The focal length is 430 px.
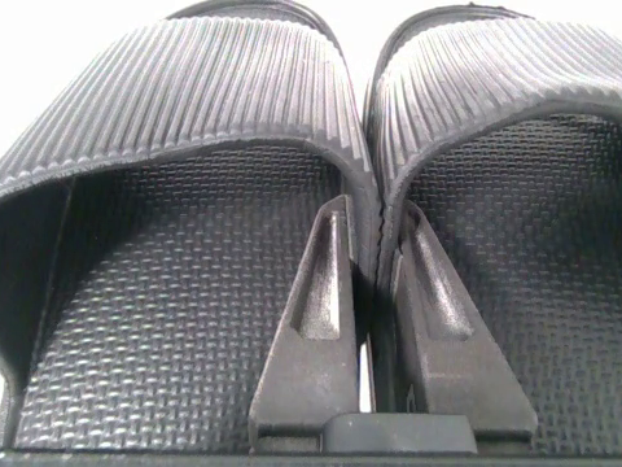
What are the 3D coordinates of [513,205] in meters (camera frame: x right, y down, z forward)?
(0.082, -0.011, 0.166)

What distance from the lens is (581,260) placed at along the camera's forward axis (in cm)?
15.7

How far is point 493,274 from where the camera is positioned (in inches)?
6.34

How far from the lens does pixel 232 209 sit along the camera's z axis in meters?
0.18

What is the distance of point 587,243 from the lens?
0.15m

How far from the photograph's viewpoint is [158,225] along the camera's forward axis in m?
0.18

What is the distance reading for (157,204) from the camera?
18.0 cm

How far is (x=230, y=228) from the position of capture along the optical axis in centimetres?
17.5

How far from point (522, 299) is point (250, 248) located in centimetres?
10.9

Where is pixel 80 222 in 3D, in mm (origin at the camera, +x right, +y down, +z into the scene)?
(-92, -4, 176)

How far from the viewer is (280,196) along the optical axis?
0.585ft

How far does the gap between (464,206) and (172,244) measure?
0.389ft

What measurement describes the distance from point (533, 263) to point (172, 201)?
15.0cm

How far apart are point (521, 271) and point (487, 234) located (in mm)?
20

